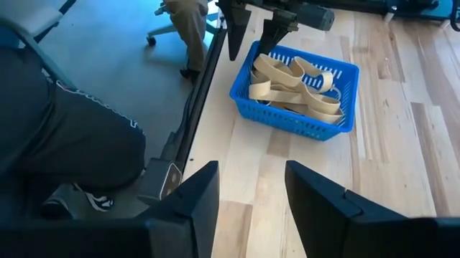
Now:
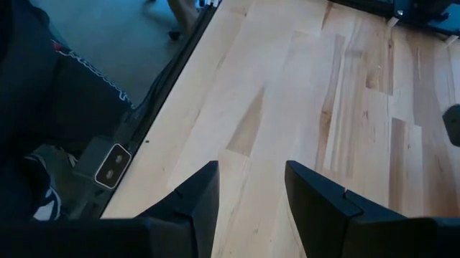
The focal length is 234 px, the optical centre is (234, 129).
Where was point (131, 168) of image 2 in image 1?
hidden
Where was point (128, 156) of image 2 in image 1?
[179, 175]
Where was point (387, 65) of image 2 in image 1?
[393, 56]
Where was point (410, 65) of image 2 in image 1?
[414, 52]
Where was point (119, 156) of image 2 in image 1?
[174, 175]
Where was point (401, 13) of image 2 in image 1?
[395, 8]
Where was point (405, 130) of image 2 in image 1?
[426, 111]
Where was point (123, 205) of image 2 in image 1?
hidden
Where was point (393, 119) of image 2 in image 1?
[412, 103]
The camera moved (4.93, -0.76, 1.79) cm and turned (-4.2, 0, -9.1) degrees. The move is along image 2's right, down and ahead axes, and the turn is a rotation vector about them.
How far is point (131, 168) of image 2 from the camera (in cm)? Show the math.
Same point in image 1: hidden, so can't triangulate
Estimated depth ~ 27.8 cm
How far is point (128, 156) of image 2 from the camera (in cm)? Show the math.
Same point in image 1: (179, 175)
Lens distortion: small
Corrected for the turn = (179, 175) rotated by (4.2, 0, 9.1) degrees = (174, 148)
Parallax in x = 174 - 128 = 46 px
Pixels from centre = 174 - 234 = -60 px
Depth = (focal length * move right - pixels from centre * move ahead) / parallax = (234 * 4.93 - (-60) * 1.79) / 46 = (1153.62 - (-107.4)) / 46 = 1261.02 / 46 = 27.4 cm
